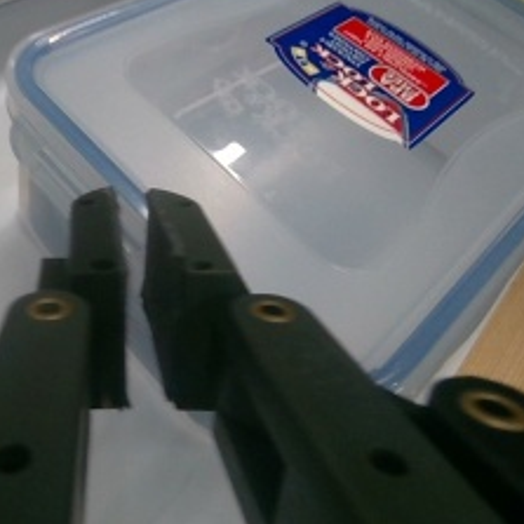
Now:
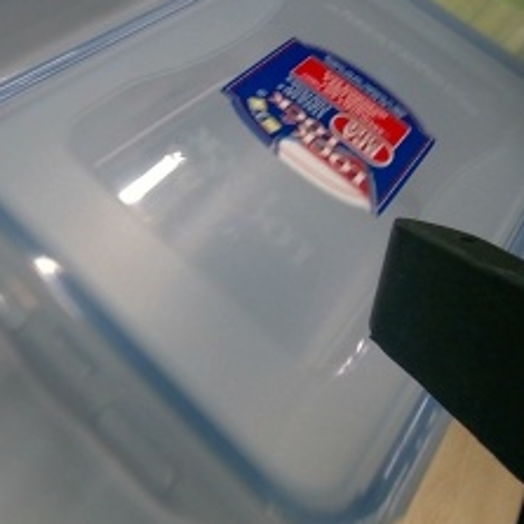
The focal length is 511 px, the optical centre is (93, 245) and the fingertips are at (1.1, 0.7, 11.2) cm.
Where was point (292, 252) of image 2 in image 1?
[325, 170]
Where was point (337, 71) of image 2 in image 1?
[379, 30]
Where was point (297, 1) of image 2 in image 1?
out of view
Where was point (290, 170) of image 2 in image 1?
[327, 106]
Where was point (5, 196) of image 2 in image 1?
[70, 110]
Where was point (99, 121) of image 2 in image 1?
[155, 58]
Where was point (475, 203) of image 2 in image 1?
[513, 150]
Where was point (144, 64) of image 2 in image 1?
[197, 16]
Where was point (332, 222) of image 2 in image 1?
[364, 150]
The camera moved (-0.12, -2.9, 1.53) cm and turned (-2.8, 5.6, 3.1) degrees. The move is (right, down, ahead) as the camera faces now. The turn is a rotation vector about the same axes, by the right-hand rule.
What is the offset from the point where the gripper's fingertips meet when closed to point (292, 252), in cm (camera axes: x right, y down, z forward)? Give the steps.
In image 1: (325, 170)
Lens distortion: small
With the camera's turn undone = (325, 170) rotated by (2.8, -5.6, -3.1) degrees = (264, 137)
Shift in y = 137 − 252 = -115 px
Pixels from centre = 137 − 245 = -108 px
Depth = (focal length × move down − pixels from centre × move ahead) / shift = (511 × (-2.9) − (-108) × 1.53) / (-115) = (-1481.9 − (-165.24)) / (-115) = -1316.66 / (-115) = 11.4 cm
Right of the camera = (x − centre x) × depth / focal length = (292 − 93) × 11.4 / 511 = 4.4 cm
Down from the camera = (y − centre y) × depth / focal length = (252 − 245) × 11.4 / 511 = 0.2 cm
From the fingertips = (right, down, depth) − fingertips = (4.4, 0.2, 11.4) − (1.1, 0.7, 11.2) = (3.3, -0.5, 0.2) cm
Between the fingers? maybe
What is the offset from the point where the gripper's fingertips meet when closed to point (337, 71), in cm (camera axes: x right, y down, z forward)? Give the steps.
In image 1: (379, 30)
Lens distortion: small
With the camera's turn undone = (379, 30) rotated by (2.8, -5.6, -3.1) degrees = (310, -3)
Shift in y = -3 − 71 = -74 px
Pixels from centre = -3 − 245 = -248 px
Depth = (focal length × move down − pixels from centre × move ahead) / shift = (511 × (-2.9) − (-248) × 1.53) / (-74) = (-1481.9 − (-379.44)) / (-74) = -1102.46 / (-74) = 14.9 cm
Right of the camera = (x − centre x) × depth / focal length = (337 − 93) × 14.9 / 511 = 7.1 cm
Down from the camera = (y − centre y) × depth / focal length = (71 − 245) × 14.9 / 511 = -5.1 cm
From the fingertips = (right, down, depth) − fingertips = (7.1, -5.1, 14.9) − (1.1, 0.7, 11.2) = (6.0, -5.8, 3.7) cm
Between the fingers? no
